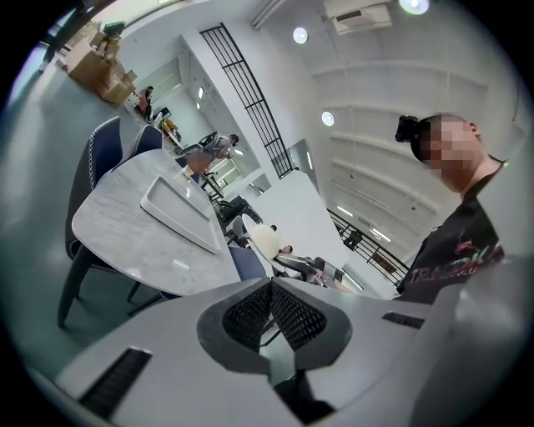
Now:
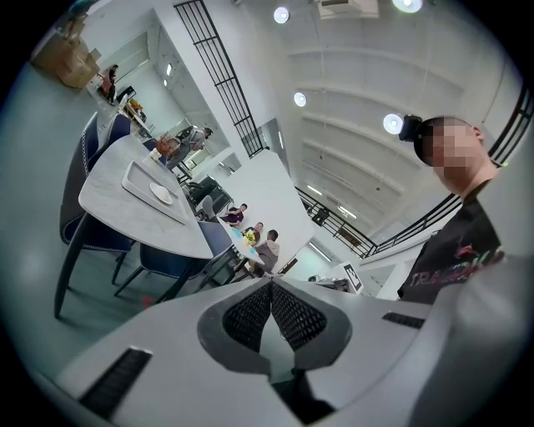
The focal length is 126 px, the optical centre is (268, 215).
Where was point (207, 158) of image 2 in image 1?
[238, 178]
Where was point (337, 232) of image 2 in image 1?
[371, 257]
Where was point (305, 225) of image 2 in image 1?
[338, 250]
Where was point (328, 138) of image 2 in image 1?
[358, 157]
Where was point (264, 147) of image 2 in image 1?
[293, 167]
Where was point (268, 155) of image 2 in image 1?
[297, 175]
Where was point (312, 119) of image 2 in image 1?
[340, 138]
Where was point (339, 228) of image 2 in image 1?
[373, 253]
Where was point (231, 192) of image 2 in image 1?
[260, 212]
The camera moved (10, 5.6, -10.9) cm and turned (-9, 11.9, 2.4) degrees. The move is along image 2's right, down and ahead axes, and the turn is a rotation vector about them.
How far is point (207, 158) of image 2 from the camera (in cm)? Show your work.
In image 1: (238, 178)
Lens distortion: too large to triangulate
Estimated depth ≈ 505.9 cm
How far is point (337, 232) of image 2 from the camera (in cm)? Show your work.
In image 1: (371, 257)
Lens distortion: too large to triangulate
Estimated depth ≈ 422.7 cm
